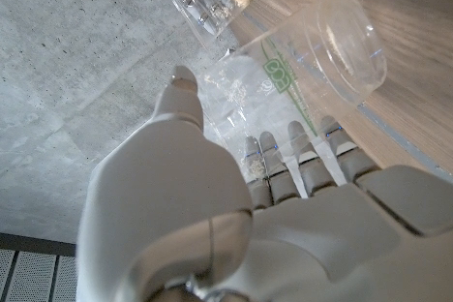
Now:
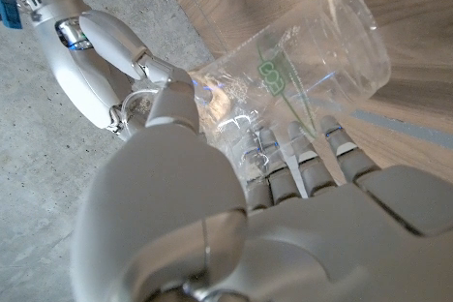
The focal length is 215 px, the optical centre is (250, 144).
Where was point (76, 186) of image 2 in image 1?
[59, 86]
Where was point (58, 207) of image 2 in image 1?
[44, 104]
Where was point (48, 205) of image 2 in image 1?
[34, 101]
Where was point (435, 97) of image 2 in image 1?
hidden
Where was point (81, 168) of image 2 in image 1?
[61, 69]
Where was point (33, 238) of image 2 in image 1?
[25, 129]
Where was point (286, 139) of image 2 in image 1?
moved
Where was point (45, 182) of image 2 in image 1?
[26, 79]
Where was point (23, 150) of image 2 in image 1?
out of view
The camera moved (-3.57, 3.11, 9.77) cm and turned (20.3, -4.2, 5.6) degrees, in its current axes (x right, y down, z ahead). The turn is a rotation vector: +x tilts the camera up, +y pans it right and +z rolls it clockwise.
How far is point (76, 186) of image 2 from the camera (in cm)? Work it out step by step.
Same point in image 1: (59, 86)
Lens distortion: small, but non-square pixels can throw off triangulation
Depth ≈ 80.1 cm
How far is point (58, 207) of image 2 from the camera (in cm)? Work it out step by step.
Same point in image 1: (44, 104)
Lens distortion: small, but non-square pixels can throw off triangulation
Depth ≈ 80.2 cm
